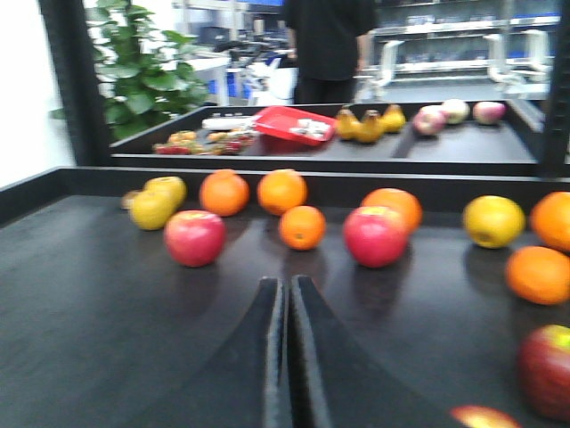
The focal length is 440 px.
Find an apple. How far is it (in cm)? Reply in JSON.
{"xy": [194, 232], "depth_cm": 68.6}
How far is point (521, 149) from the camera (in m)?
1.205
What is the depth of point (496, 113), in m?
1.434
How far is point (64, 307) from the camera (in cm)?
63.5
